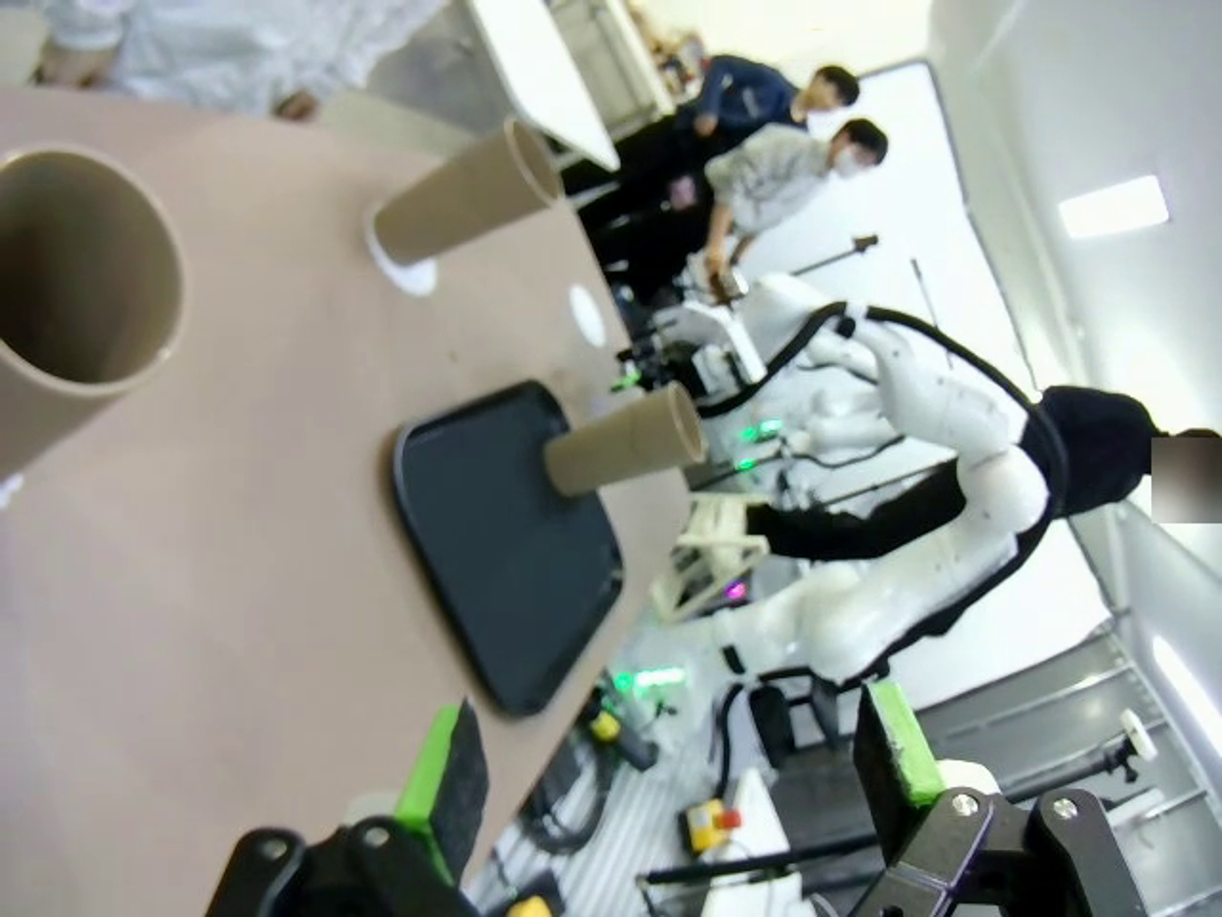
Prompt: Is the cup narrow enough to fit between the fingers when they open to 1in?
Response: No.

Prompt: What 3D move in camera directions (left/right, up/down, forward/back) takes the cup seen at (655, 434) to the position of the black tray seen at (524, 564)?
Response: Left: 5.0in; down: 4.9in; back: 1.9in.

